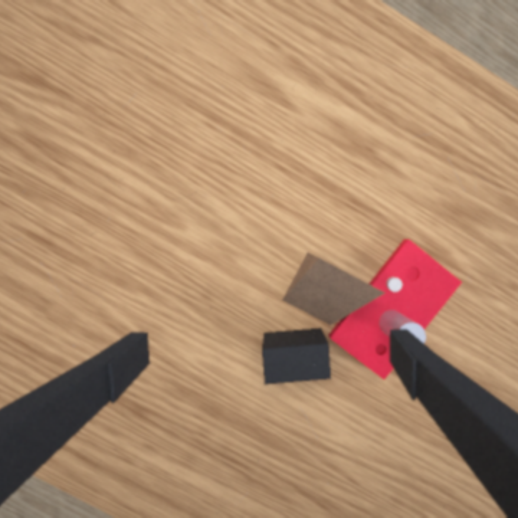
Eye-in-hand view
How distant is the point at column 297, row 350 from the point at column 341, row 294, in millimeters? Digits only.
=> 66
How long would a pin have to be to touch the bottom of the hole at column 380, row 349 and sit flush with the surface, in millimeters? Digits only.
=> 8
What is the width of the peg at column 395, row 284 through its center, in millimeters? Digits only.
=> 13
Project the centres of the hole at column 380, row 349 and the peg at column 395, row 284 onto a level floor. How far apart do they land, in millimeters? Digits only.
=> 68
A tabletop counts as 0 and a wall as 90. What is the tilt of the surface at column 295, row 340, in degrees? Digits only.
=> 89
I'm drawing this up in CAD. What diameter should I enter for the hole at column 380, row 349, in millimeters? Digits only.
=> 12
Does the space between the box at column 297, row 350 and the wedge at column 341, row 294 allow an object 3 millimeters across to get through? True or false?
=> True.
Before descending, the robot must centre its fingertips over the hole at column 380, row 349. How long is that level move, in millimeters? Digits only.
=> 133
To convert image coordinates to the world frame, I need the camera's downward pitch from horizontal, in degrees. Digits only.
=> 86
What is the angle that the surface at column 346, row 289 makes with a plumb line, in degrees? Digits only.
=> 27
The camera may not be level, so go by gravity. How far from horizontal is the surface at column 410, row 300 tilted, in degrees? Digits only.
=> 0
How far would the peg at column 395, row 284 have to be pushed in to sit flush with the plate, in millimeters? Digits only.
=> 9
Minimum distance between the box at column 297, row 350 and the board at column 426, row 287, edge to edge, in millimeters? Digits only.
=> 6
